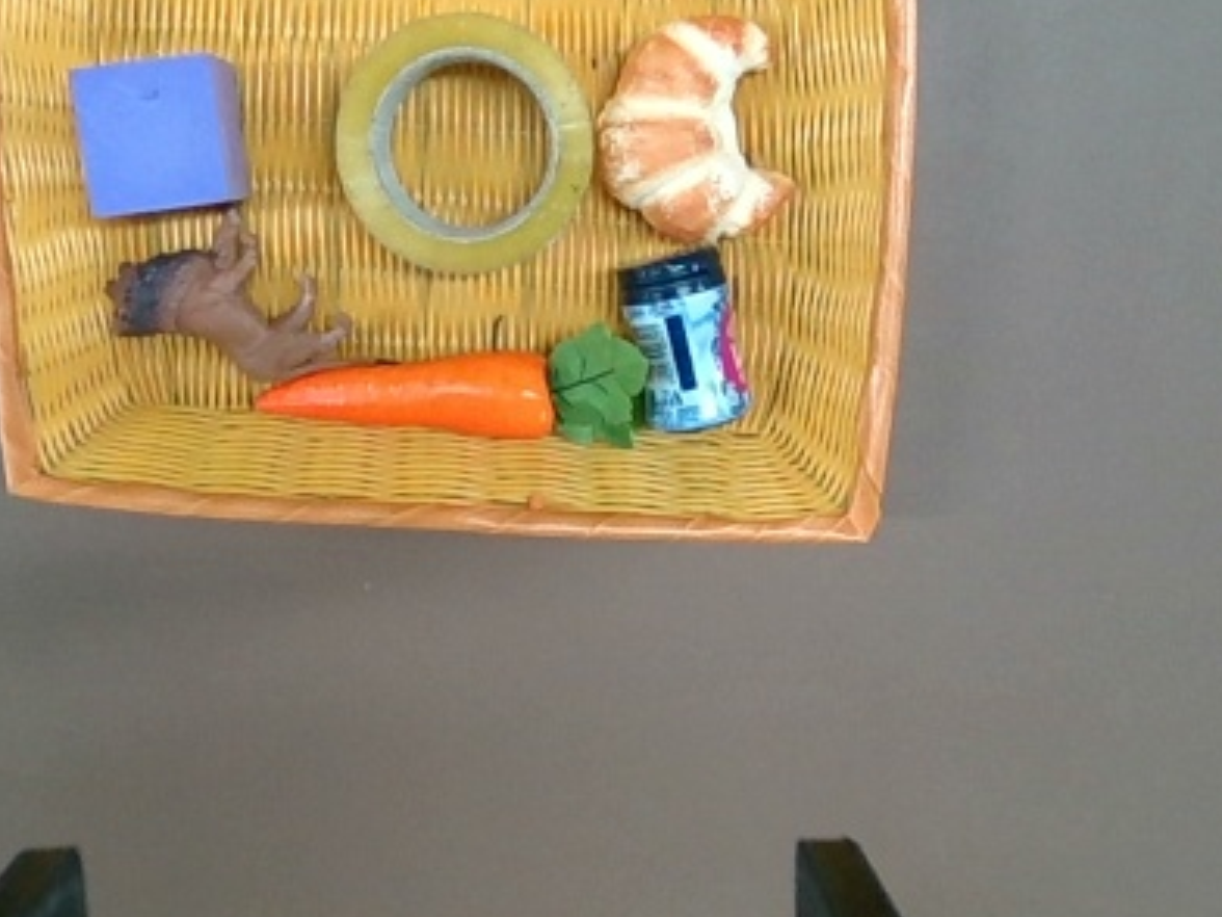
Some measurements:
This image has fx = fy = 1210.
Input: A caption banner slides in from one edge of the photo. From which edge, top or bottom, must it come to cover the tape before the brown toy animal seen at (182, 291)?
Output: top
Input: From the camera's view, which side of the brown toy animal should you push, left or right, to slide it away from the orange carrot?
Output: right
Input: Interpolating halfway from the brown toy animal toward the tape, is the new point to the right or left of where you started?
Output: right
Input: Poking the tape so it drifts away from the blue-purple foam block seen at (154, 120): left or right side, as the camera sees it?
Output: left
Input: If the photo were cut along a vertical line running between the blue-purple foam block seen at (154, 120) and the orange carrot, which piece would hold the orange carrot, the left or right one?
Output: right
